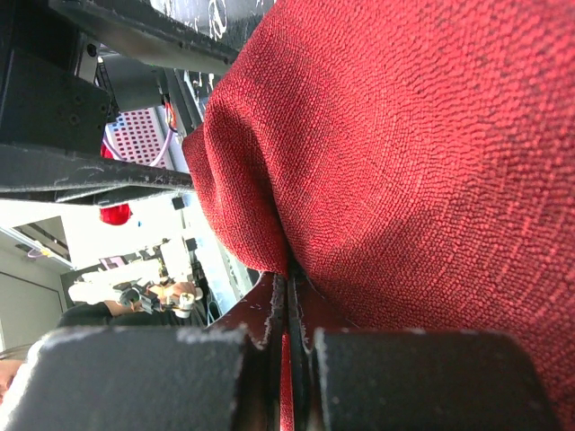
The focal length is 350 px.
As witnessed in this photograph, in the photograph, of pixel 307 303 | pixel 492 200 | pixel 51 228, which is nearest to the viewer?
pixel 492 200

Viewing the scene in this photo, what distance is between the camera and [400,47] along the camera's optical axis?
0.074m

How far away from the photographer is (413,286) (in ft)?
0.288

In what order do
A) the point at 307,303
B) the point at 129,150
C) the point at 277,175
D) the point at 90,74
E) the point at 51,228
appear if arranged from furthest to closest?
the point at 51,228 > the point at 129,150 > the point at 90,74 > the point at 277,175 > the point at 307,303

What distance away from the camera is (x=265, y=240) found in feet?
0.397

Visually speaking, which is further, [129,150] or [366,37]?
[129,150]

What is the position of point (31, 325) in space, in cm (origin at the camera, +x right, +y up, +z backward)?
(-224.2, -91.8, -300.6)

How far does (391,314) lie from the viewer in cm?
9.6

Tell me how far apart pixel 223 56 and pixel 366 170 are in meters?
0.088

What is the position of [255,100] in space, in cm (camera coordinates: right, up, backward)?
(-1.1, 3.8, -11.2)

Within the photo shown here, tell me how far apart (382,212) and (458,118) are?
0.031m

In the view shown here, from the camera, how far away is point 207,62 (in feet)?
0.491

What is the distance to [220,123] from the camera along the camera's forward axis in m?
0.120

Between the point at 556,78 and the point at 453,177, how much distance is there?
24 mm

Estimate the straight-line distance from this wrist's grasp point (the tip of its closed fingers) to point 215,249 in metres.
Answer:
0.377

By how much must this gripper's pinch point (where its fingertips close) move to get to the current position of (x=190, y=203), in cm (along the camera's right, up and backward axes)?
(-18.9, 5.0, -51.9)

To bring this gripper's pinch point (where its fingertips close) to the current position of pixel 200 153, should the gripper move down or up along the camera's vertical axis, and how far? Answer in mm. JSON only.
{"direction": "up", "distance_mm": 45}

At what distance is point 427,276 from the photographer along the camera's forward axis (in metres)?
0.084

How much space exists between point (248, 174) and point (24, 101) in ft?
0.342

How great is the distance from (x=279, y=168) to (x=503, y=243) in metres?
0.070

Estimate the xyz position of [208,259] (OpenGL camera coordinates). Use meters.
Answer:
(-0.155, -0.075, -0.663)

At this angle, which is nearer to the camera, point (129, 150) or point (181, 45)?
point (181, 45)

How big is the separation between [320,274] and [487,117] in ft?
0.226

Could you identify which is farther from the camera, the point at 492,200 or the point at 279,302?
the point at 279,302

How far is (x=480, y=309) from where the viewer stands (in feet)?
0.244

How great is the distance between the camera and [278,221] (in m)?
0.125

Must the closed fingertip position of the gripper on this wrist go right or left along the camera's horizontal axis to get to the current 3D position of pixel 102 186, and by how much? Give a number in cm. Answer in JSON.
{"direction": "left", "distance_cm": 7.4}
